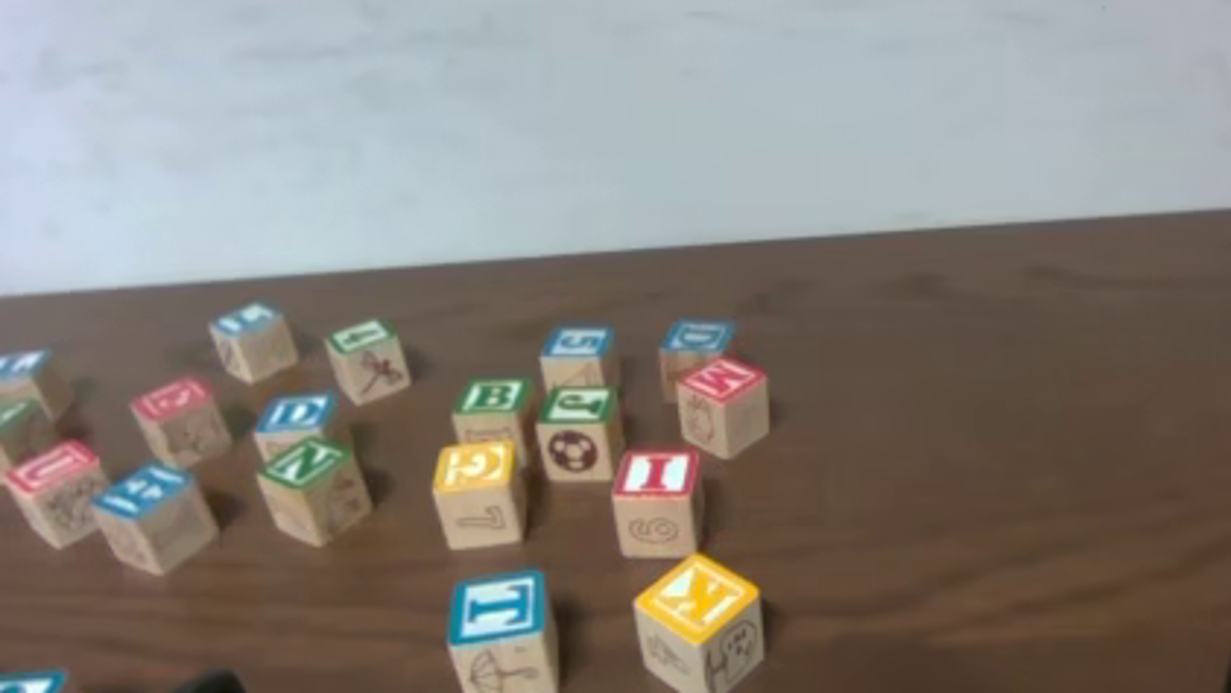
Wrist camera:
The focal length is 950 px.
the cube at [697, 606] distance from lens - 30.3 cm
estimated width of the cube at [697, 606] - 4.2 cm
